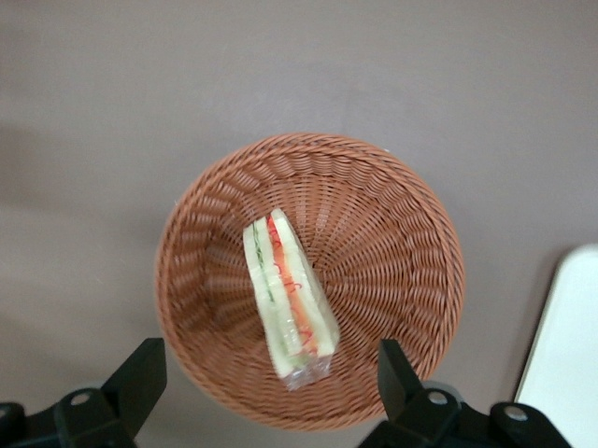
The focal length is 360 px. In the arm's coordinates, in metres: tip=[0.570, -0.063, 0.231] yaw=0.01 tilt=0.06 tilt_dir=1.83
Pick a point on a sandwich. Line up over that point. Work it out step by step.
Sandwich: at (290, 301)
Where the gripper would land: (288, 271)
Offset right in the image ≈ 0.001 m
Offset up in the image ≈ -0.021 m
Image right, in the arm's axes = (cos(yaw), sin(yaw)) = (cos(0.01), sin(0.01)) = (1.000, 0.010)
Image up, in the arm's axes = (-sin(yaw), cos(yaw)) = (-0.010, 1.000)
Move = offset right × image right + offset up × image up = 0.001 × (1.000, 0.010) + (-0.021) × (-0.010, 1.000) = (0.001, -0.021) m
Target = tip + move = (0.570, -0.063) + (0.001, -0.021) = (0.571, -0.084) m
Length of the move = √(0.001² + (-0.021)²) = 0.021 m
Lined up before moving (within 0.02 m)? 0.021 ≥ 0.02, so no
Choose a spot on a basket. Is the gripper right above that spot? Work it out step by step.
Basket: at (411, 225)
Where the gripper would land: (288, 271)
Offset right in the image ≈ 0.118 m
Offset up in the image ≈ 0.033 m
Image right, in the arm's axes = (cos(yaw), sin(yaw)) = (cos(0.01), sin(0.01)) = (1.000, 0.010)
Image up, in the arm's axes = (-sin(yaw), cos(yaw)) = (-0.010, 1.000)
Move = offset right × image right + offset up × image up = 0.118 × (1.000, 0.010) + 0.033 × (-0.010, 1.000) = (0.118, 0.034) m
Target = tip + move = (0.570, -0.063) + (0.118, 0.034) = (0.688, -0.029) m
Length of the move = √(0.118² + 0.034²) = 0.123 m
Lined up (within 0.02 m)? 0.123 ≥ 0.02, so no
